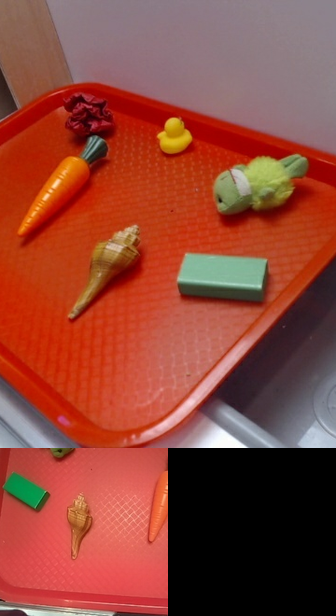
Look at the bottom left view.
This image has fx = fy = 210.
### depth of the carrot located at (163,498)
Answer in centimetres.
Looks like 27.6cm.

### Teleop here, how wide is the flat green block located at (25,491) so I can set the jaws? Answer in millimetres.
Just about 31mm.

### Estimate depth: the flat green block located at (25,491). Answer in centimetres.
It's roughly 28.6cm from the lens.

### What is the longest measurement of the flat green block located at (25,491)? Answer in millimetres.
Around 64mm long.

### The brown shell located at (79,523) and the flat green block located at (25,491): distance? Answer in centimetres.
I'd say 9.1cm.

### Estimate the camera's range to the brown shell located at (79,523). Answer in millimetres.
Roughly 273mm from the viewpoint.

